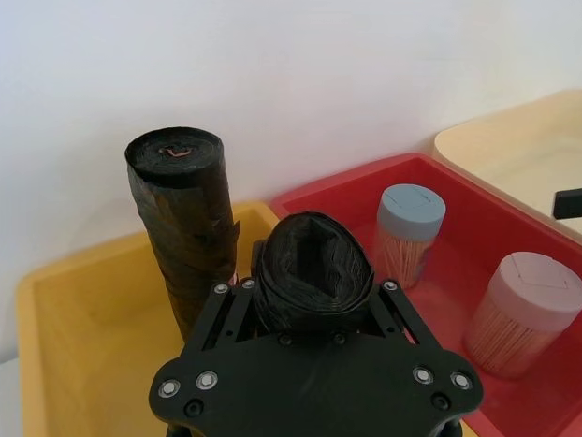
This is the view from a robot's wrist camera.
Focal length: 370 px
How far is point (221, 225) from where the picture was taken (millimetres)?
192 millimetres.
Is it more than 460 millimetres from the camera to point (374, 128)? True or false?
False.
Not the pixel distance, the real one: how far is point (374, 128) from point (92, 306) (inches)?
11.3 inches.
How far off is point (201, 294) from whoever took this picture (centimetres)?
21.2 centimetres.
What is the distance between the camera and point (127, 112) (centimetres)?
22.8 centimetres.
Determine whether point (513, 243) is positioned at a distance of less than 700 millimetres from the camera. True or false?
True.
